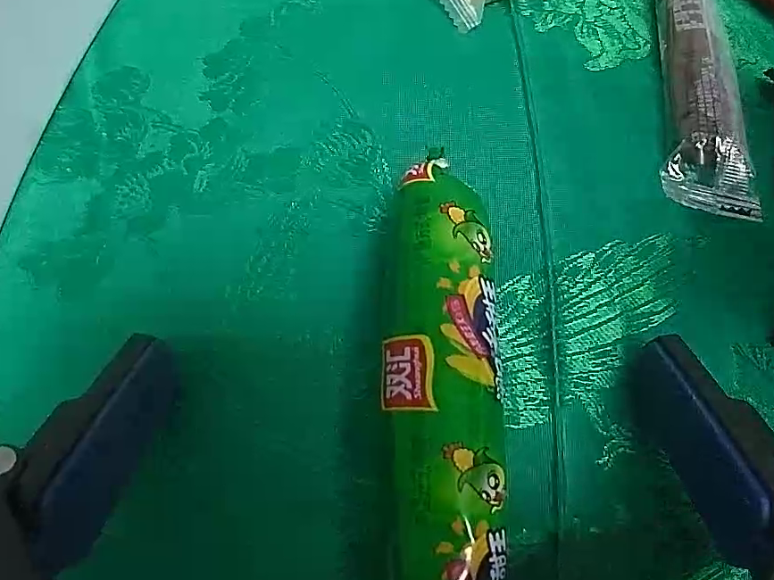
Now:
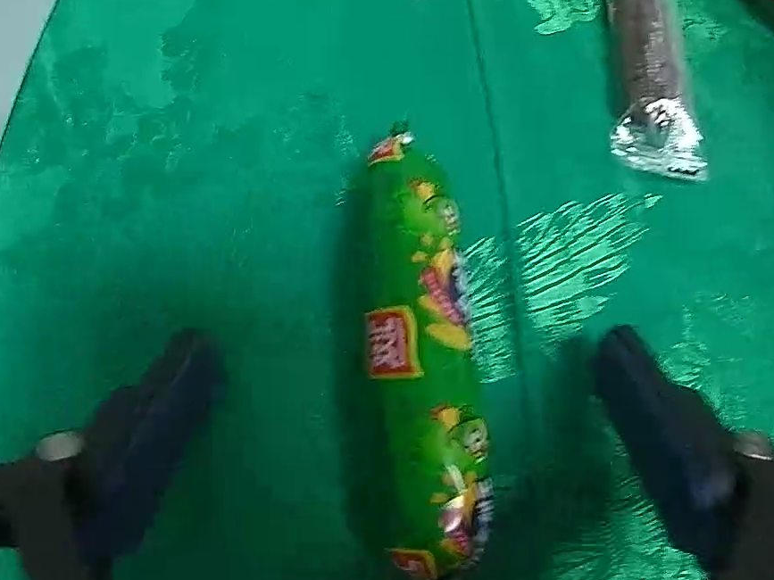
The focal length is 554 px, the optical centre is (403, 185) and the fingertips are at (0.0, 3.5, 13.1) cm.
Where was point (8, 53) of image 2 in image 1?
[49, 66]
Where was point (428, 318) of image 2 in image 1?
[449, 349]
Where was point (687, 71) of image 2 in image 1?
[741, 109]
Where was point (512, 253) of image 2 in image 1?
[551, 292]
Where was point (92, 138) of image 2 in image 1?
[124, 153]
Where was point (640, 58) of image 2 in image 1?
[691, 93]
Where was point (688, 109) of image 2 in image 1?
[741, 146]
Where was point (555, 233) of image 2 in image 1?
[598, 273]
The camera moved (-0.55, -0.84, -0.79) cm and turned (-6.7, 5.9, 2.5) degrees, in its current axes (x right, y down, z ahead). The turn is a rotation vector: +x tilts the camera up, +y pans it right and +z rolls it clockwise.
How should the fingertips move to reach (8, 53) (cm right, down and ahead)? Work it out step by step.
Match in image 1: (49, 66)
Lens distortion: too large to triangulate
Depth ~ 14.4 cm
Right of the camera ~ -13.0 cm
Down from the camera ~ -4.3 cm
From the fingertips = (right, down, depth) - fingertips = (-13.0, -4.3, 14.4) - (0.0, 3.5, 13.1) = (-13.0, -7.8, 1.3) cm
Between the fingers? no
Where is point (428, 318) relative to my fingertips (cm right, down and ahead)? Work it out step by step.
Match in image 1: (449, 349)
Lens distortion: small
With the camera's turn undone = (449, 349) rotated by (6.7, -5.9, -2.5) degrees = (397, 279)
Disparity in y = 279 - 318 = -39 px
Pixels from centre = 279 - 185 = 94 px
Depth = (focal length * move down - pixels from centre * move ahead) / disparity = (554 * (-0.84) - 94 * (-0.79)) / (-39) = (-465.36 - (-74.26)) / (-39) = -391.1 / (-39) = 10.0 cm
Right of the camera = (x - centre x) * depth / focal length = (428 - 403) * 10.0 / 554 = 0.5 cm
Down from the camera = (y - centre y) * depth / focal length = (318 - 185) * 10.0 / 554 = 2.4 cm
From the fingertips = (right, down, depth) - fingertips = (0.5, 2.4, 10.0) - (0.0, 3.5, 13.1) = (0.5, -1.1, -3.1) cm
Between the fingers? maybe
